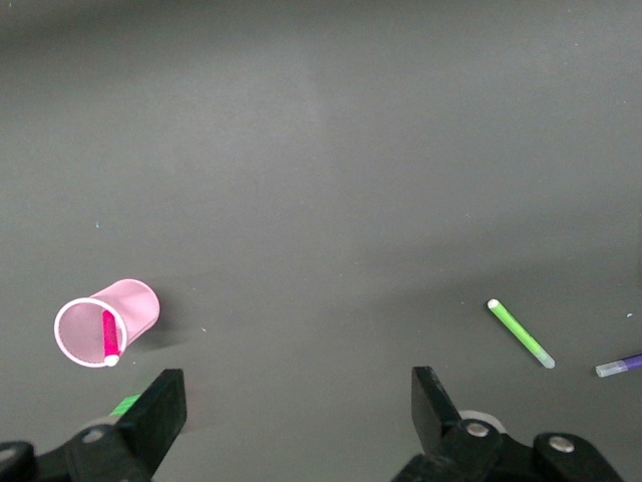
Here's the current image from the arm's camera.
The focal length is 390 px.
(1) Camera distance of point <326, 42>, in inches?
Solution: 19.0
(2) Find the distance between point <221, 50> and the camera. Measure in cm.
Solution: 48.9
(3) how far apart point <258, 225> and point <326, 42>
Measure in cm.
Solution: 24.9
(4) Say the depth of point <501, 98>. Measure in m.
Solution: 0.486
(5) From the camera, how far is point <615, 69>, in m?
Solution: 0.474
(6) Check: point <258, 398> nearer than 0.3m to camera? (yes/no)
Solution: no
